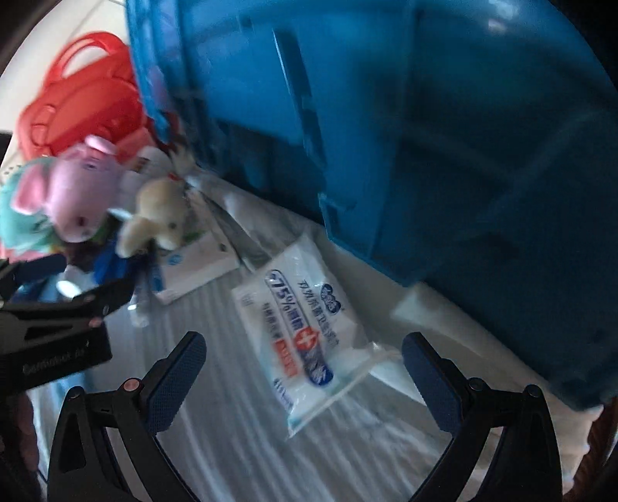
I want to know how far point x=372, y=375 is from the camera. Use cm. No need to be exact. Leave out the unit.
11
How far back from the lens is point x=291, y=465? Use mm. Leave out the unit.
83
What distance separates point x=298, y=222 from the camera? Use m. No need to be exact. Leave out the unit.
0.16
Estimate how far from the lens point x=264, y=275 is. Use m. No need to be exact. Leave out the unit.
0.13
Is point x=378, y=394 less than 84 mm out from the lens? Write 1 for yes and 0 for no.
0
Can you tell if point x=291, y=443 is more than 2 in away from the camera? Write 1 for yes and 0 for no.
1
